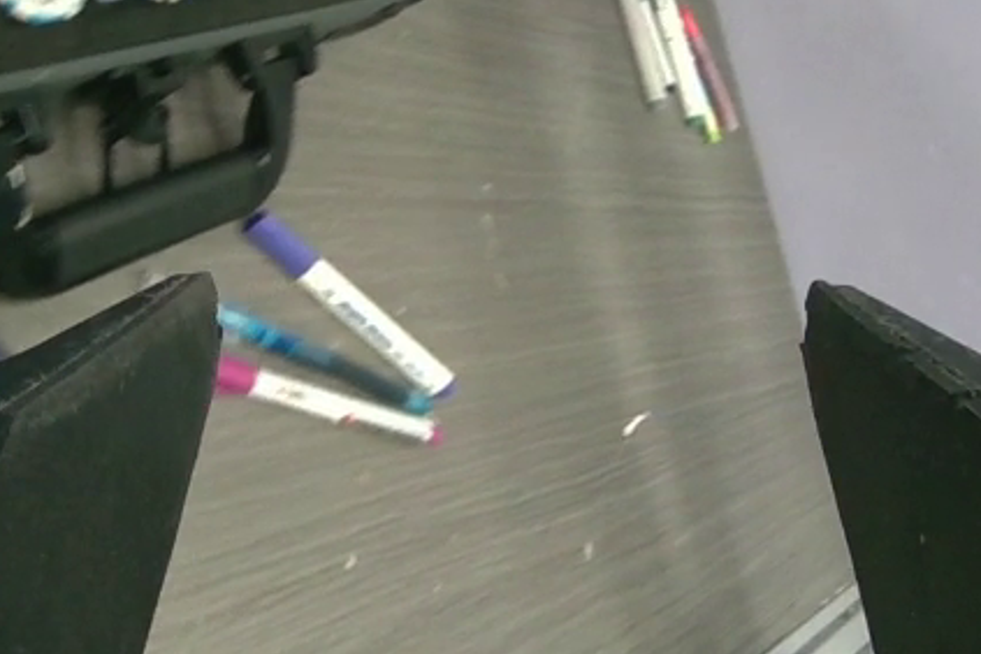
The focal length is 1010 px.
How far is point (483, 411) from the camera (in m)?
0.481
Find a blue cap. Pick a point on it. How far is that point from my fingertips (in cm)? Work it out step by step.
Where the fingertips would meet: at (509, 307), depth ≈ 14.9 cm
Blue cap: at (263, 228), depth ≈ 39.9 cm
Ahead = object depth − fingertip depth = 39.9 − 14.9 = 25.0 cm
Right of the fingertips ≈ -10.2 cm
Down from the fingertips ≈ -0.1 cm
Distance = √(ahead² + right² + down²) = √(25.0² + (-10.2)² + (-0.1)²) = 27.0 cm
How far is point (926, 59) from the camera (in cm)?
79.5
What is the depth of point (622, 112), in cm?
68.4
